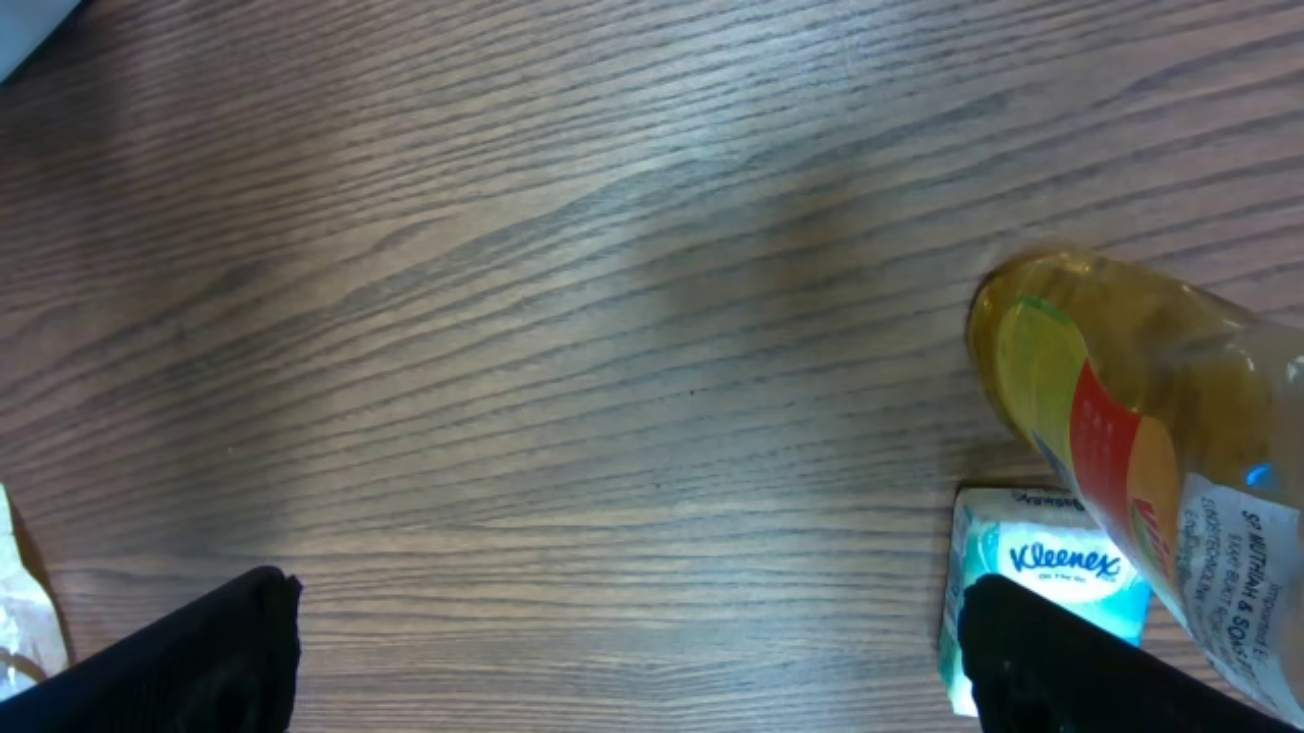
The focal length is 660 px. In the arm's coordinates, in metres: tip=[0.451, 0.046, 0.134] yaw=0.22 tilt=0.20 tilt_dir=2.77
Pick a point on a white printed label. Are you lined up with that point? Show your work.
White printed label: at (1237, 556)
Going straight down, the gripper lands at: (718, 341)
Error right in the picture ~ 0.083 m
Error up in the picture ~ 0.008 m, ignoring height (the point only appears below the landing spot because of the viewpoint)
Picture right, in the arm's axes = (cos(yaw), sin(yaw)) = (cos(0.22), sin(0.22)) = (0.976, 0.218)
Picture up, in the arm's axes = (-sin(yaw), cos(yaw)) = (-0.218, 0.976)
Move = error right * picture right + error up * picture up = 0.083 * (0.976, 0.218) + 0.008 * (-0.218, 0.976) = (0.079, 0.026) m
Target = tip + move = (0.451, 0.046) + (0.079, 0.026) = (0.530, 0.072) m
Length of the move = sqrt(0.079**2 + 0.026**2) = 0.083 m
Lined up (within 0.02 m)? 0.083 >= 0.02, so no
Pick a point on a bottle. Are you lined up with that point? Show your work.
Bottle: at (1144, 379)
Going straight down, the gripper lands at: (718, 341)
Error right in the picture ~ 0.083 m
Error up in the picture ~ 0.023 m, ignoring height (the point only appears below the landing spot because of the viewpoint)
Picture right, in the arm's axes = (cos(yaw), sin(yaw)) = (cos(0.22), sin(0.22)) = (0.976, 0.218)
Picture up, in the arm's axes = (-sin(yaw), cos(yaw)) = (-0.218, 0.976)
Move = error right * picture right + error up * picture up = 0.083 * (0.976, 0.218) + 0.023 * (-0.218, 0.976) = (0.076, 0.041) m
Target = tip + move = (0.451, 0.046) + (0.076, 0.041) = (0.527, 0.087) m
Length of the move = sqrt(0.076**2 + 0.041**2) = 0.086 m
Lined up (within 0.02 m)? 0.086 >= 0.02, so no
